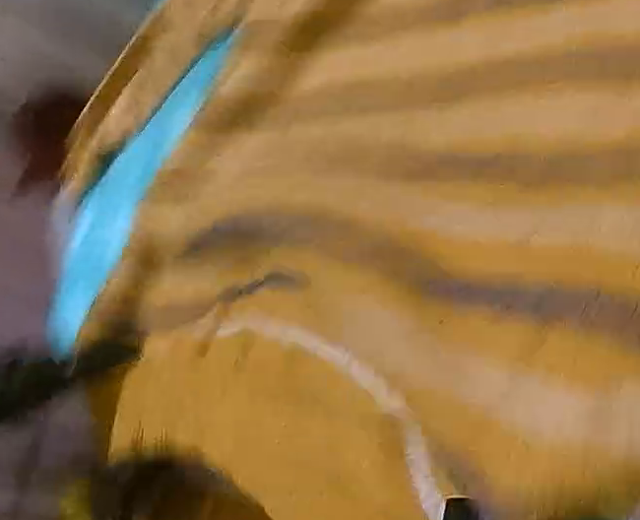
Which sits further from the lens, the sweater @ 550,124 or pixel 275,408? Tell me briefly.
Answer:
Pixel 275,408 sits farther back.
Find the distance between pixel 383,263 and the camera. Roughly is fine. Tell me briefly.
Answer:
About 0.20 metres from the camera.
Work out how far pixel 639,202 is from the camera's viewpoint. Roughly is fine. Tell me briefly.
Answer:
It's 0.14 metres away.
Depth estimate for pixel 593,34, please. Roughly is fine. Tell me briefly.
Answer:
Around 0.17 metres.
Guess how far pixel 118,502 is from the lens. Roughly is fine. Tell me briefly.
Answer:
1.91 metres, roughly.
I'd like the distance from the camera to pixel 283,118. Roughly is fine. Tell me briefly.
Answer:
It's 0.29 metres away.
